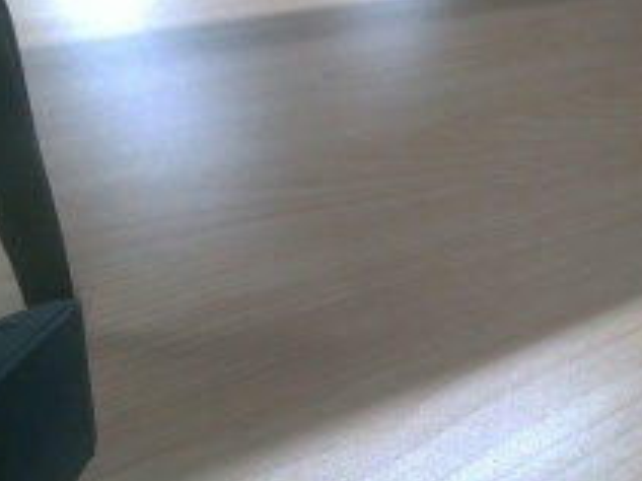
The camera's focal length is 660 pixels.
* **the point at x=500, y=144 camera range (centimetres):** 24.6
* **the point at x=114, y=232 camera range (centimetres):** 19.5
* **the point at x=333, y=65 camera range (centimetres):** 27.6
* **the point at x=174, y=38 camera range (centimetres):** 28.0
